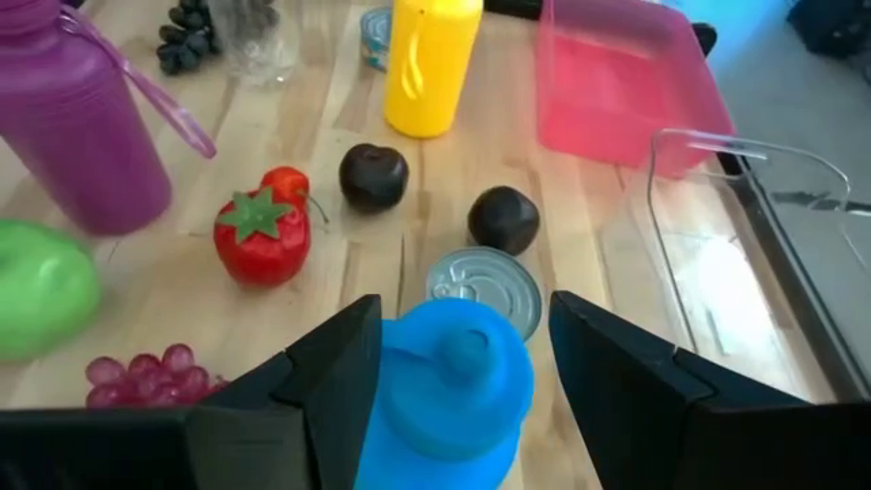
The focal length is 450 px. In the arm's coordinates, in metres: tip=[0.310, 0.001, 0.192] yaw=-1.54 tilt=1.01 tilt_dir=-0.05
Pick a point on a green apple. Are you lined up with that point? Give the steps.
Green apple: at (49, 279)
Where the gripper would land, going straight down: (466, 339)
Gap right in the picture ≈ -0.209 m
Gap up in the picture ≈ 0.079 m
Picture right, in the arm's axes = (cos(yaw), sin(yaw)) = (cos(-1.54), sin(-1.54)) = (0.031, -1.000)
Picture up, in the arm's axes = (-sin(yaw), cos(yaw)) = (1.000, 0.031)
Move = gap right × picture right + gap up × picture up = -0.209 × (0.031, -1.000) + 0.079 × (1.000, 0.031) = (0.073, 0.211) m
Target = tip + move = (0.310, 0.001) + (0.073, 0.211) = (0.383, 0.212) m
Length of the move = √(0.073² + 0.211²) = 0.223 m
Lined up (within 0.02 m)? 0.223 ≥ 0.02, so no
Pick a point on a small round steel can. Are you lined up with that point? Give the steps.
Small round steel can: at (479, 274)
Where the gripper would land, going straight down: (466, 339)
Gap right in the picture ≈ 0.047 m
Gap up in the picture ≈ 0.129 m
Picture right, in the arm's axes = (cos(yaw), sin(yaw)) = (cos(-1.54), sin(-1.54)) = (0.031, -1.000)
Picture up, in the arm's axes = (-sin(yaw), cos(yaw)) = (1.000, 0.031)
Move = gap right × picture right + gap up × picture up = 0.047 × (0.031, -1.000) + 0.129 × (1.000, 0.031) = (0.130, -0.043) m
Target = tip + move = (0.310, 0.001) + (0.130, -0.043) = (0.440, -0.042) m
Length of the move = √(0.130² + (-0.043)²) = 0.137 m
Lined up (within 0.02 m)? 0.137 ≥ 0.02, so no
